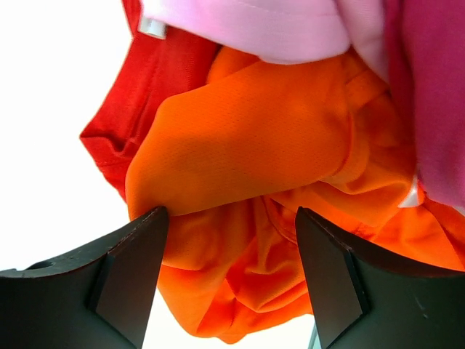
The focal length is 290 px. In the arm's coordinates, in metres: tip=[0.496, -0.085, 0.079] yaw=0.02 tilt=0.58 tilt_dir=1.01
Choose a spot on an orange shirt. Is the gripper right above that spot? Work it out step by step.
Orange shirt: pixel (254, 145)
Spot straight below the gripper: (226, 208)
Offset right in the picture ≈ 0.005 m
Offset up in the picture ≈ 0.041 m
Picture right, in the arm's axes = (cos(yaw), sin(yaw)) = (cos(0.02), sin(0.02)) = (1.000, 0.020)
Picture up, in the arm's axes = (-sin(yaw), cos(yaw)) = (-0.020, 1.000)
Move = offset right × picture right + offset up × picture up = 0.005 × (1.000, 0.020) + 0.041 × (-0.020, 1.000) = (0.004, 0.041) m
Target = tip + move = (0.496, -0.085) + (0.004, 0.041) = (0.500, -0.044) m
Distance to move = √(0.004² + 0.041²) = 0.041 m
Lined up (within 0.02 m)? 0.041 ≥ 0.02, so no
